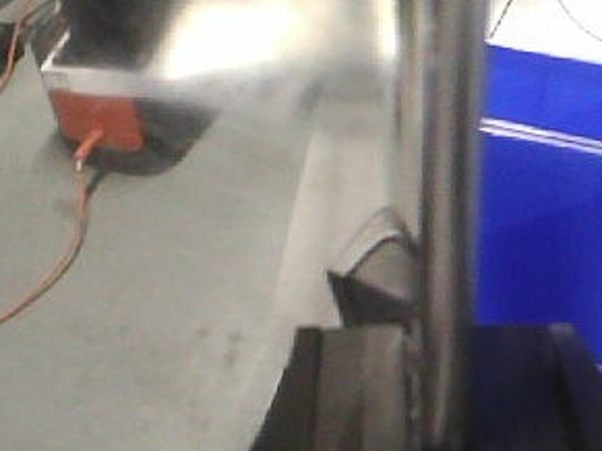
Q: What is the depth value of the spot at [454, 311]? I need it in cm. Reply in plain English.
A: The camera sees the spot at [454, 311] at a depth of 10.4 cm.
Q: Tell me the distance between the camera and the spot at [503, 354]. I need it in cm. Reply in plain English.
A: Relative to the camera, the spot at [503, 354] sits at a depth of 10.7 cm.
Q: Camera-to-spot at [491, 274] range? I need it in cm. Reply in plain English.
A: The z-distance from the camera to the spot at [491, 274] is 79.9 cm.
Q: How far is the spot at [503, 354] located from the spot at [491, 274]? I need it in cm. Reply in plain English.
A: In the real scene, the spot at [503, 354] and the spot at [491, 274] are separated by 70.4 cm, point to point.
